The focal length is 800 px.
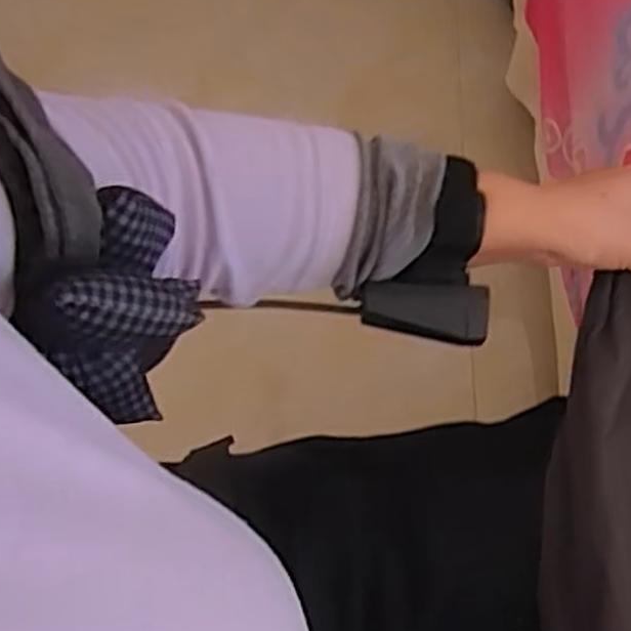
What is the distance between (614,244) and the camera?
429mm

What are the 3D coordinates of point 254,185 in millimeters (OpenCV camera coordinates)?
(-26, -63, 408)

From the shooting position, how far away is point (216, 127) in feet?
1.30

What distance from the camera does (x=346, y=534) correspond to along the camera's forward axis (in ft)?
1.59

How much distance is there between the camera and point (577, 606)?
16.68 inches

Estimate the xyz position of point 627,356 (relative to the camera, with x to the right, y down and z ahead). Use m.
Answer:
(0.178, 0.024, 0.432)

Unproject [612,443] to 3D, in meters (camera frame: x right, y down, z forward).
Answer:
(0.167, 0.072, 0.428)

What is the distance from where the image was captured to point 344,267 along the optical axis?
1.378ft

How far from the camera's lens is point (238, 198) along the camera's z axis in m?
0.41

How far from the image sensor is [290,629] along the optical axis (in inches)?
10.55

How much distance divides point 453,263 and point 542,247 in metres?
0.05

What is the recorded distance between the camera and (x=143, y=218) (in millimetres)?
301

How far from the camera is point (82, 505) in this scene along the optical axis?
0.22 meters
